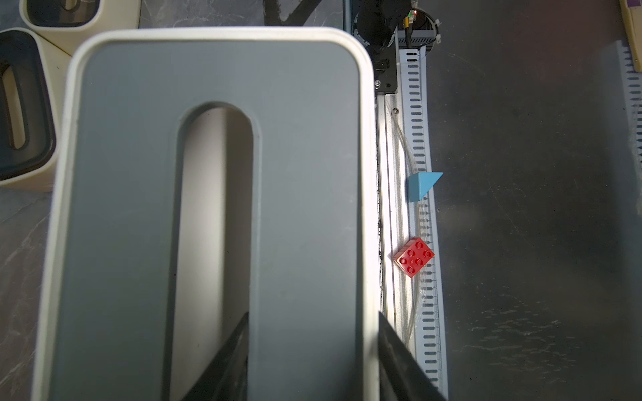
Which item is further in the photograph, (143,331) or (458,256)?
(458,256)

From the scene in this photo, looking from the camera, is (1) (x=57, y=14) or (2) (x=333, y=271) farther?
(1) (x=57, y=14)

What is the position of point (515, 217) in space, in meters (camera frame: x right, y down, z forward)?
(0.318, 0.031, 0.354)

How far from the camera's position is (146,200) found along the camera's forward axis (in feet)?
0.286

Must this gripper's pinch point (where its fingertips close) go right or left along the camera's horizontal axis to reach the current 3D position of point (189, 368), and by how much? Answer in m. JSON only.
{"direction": "left", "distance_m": 0.048}

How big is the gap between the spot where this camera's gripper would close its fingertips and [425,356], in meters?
0.338

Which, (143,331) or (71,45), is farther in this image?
(71,45)

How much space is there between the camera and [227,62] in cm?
9.1

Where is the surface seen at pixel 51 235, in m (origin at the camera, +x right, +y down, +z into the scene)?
(-0.098, 0.013, 0.084)

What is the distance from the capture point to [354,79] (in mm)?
91

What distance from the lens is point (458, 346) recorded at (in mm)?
336

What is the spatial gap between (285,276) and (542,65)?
54.6 centimetres

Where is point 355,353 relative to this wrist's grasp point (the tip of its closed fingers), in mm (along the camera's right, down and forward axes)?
(15, 2, -15)

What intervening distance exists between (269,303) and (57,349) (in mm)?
78

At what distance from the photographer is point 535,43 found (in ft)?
1.255

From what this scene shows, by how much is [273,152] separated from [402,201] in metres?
0.312

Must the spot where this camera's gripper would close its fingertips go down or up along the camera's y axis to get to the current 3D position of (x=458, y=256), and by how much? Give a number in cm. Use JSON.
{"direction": "down", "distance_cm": 3.6}

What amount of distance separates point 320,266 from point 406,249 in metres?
0.286

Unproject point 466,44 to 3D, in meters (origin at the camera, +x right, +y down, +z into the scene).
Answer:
(0.259, -0.243, 0.382)

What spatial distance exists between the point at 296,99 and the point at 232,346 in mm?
86

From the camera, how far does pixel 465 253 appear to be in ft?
1.145

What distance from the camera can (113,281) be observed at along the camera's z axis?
0.085 meters

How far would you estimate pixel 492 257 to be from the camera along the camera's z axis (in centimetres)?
34.8

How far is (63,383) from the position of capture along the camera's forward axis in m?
0.081

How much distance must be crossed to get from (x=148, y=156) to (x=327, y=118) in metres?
0.072
